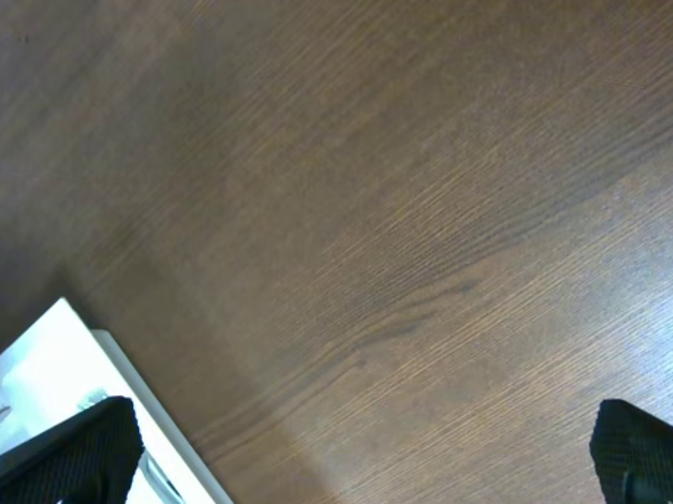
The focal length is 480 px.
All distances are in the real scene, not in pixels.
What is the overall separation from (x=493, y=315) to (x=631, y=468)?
0.244 meters

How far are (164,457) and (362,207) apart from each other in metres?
0.226

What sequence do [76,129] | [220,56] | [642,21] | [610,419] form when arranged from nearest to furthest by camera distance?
[610,419] < [642,21] < [220,56] < [76,129]

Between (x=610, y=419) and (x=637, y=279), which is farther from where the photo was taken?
(x=637, y=279)

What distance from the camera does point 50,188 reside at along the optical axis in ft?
1.301

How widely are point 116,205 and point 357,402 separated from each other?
24.1 centimetres

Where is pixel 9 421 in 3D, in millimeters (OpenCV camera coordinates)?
(-277, 144, 417)

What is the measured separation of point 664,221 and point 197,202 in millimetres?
321

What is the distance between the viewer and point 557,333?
30.7 centimetres

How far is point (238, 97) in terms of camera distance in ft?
1.143

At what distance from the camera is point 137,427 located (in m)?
0.099

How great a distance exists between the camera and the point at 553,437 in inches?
12.39

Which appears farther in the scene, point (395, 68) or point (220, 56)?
point (220, 56)

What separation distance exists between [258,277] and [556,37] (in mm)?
259

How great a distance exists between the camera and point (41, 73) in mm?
389

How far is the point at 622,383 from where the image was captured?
30.0 cm

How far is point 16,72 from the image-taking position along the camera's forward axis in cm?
39.5

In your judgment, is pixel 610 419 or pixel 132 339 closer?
pixel 610 419

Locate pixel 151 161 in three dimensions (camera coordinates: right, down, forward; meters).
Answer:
(-0.141, -0.069, 0.371)

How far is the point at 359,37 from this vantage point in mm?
322

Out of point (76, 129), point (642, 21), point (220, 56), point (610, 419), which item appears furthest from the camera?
point (76, 129)

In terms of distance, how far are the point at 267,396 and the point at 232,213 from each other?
0.141 meters

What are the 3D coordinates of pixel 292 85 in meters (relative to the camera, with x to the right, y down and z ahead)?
(-0.030, -0.118, 0.337)
